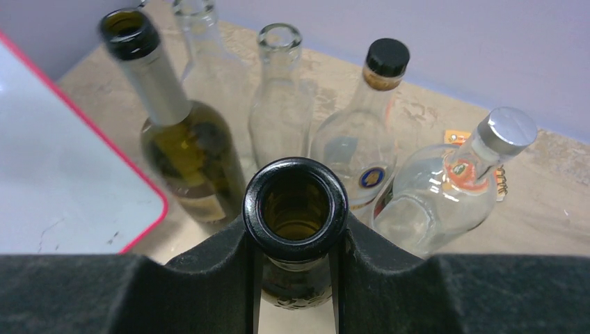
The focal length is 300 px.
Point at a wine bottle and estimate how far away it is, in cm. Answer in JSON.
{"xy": [296, 204], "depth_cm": 12.1}
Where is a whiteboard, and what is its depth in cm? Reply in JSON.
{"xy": [83, 204], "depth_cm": 31.7}
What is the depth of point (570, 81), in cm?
42.4
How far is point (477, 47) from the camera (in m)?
0.439
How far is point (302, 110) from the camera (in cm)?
25.8
